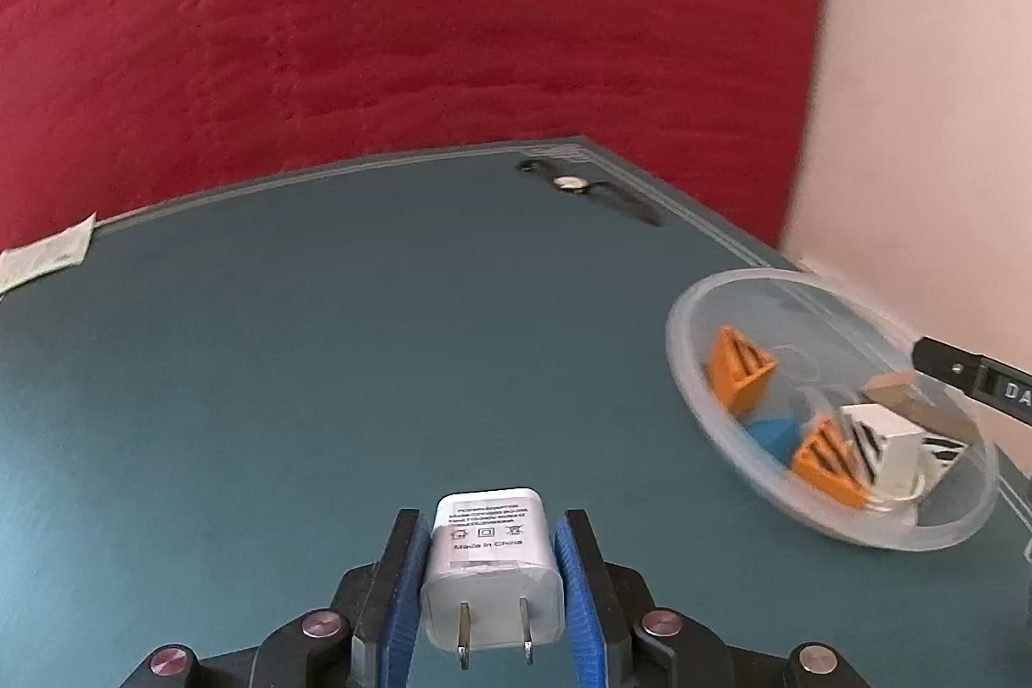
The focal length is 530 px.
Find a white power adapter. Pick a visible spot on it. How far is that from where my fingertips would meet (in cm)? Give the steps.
Where the fingertips would meet: pixel (497, 526), depth ≈ 13.1 cm
White power adapter: pixel (492, 583), depth ≈ 9.7 cm
Forward = object depth - fingertip depth = 9.7 - 13.1 = -3.4 cm
Right of the fingertips ≈ -0.1 cm
Down from the fingertips ≈ 0.3 cm
Total distance = √(forward² + right² + down²) = √((-3.4)² + (-0.1)² + 0.3²) = 3.4 cm
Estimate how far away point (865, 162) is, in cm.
69.6
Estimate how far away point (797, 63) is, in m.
0.677
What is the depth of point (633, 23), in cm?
56.3
